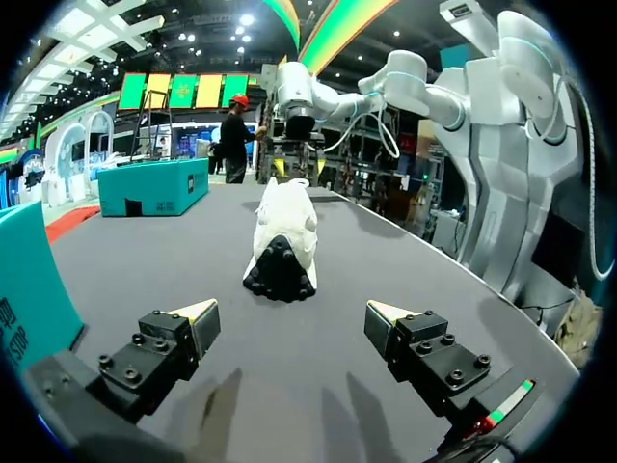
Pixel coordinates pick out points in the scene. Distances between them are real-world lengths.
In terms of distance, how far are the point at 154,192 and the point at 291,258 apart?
447 mm

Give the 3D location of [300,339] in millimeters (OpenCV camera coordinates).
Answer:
(-1, 103, 175)

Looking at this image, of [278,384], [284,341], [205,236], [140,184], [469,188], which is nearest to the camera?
[278,384]

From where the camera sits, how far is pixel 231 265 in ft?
0.937

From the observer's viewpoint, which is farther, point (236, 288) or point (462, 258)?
point (462, 258)

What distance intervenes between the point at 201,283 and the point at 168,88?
21.528ft

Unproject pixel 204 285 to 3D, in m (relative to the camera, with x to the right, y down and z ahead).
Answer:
(-0.123, 0.069, 0.233)

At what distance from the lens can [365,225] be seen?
552 millimetres

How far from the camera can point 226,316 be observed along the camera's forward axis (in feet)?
0.618

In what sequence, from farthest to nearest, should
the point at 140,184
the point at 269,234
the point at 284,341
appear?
the point at 140,184, the point at 269,234, the point at 284,341

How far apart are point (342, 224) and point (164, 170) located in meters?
0.489

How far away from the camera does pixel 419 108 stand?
0.448 meters

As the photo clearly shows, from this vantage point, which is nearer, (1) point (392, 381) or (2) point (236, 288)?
(1) point (392, 381)

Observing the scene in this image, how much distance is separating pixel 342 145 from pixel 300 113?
2344mm

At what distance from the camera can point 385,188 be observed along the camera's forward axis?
3.027m

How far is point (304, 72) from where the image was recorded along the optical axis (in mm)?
475

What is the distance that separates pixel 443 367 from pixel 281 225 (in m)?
0.196

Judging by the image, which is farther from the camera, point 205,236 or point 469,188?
point 469,188

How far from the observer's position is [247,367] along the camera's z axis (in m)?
0.136

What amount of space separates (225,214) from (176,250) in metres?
0.224

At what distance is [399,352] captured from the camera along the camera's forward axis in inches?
2.37

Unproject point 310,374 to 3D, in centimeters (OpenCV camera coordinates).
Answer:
(0.7, 11.7, 13.6)

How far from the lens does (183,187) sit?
1.567 ft
